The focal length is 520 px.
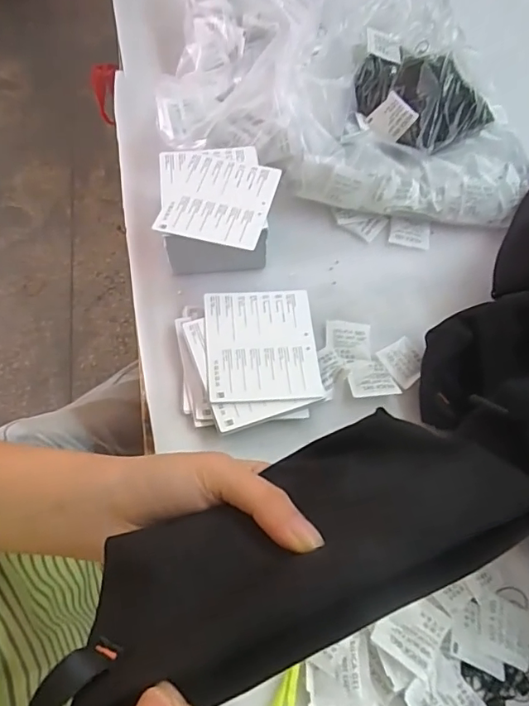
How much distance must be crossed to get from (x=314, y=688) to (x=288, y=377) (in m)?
0.21

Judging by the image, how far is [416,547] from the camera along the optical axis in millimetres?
214

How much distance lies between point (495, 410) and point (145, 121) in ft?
1.61

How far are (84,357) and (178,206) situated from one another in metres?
0.94

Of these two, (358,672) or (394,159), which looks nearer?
(358,672)

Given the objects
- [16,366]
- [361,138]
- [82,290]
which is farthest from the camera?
[82,290]

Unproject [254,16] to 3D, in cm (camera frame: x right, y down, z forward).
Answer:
(-1.2, -38.5, 57.7)

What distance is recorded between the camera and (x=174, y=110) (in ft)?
1.65

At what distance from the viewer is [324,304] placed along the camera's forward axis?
0.48m

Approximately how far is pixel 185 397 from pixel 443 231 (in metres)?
0.31

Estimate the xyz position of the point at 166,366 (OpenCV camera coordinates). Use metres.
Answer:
(-0.085, 0.011, 0.445)

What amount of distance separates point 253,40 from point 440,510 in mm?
562

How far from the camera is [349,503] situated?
0.771 ft

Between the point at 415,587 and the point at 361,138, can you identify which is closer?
the point at 415,587

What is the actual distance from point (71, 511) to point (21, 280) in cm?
130.8

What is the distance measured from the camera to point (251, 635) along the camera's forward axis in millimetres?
198

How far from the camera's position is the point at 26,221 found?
1.50m

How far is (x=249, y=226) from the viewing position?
43.7 cm

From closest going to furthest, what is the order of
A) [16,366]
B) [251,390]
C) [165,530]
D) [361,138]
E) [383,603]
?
[383,603], [165,530], [251,390], [361,138], [16,366]

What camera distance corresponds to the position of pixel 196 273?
0.49 m

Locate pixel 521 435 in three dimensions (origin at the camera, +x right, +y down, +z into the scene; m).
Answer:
(0.152, 0.049, 0.325)

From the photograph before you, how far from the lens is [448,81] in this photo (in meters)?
0.52

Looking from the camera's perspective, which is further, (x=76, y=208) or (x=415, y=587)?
(x=76, y=208)
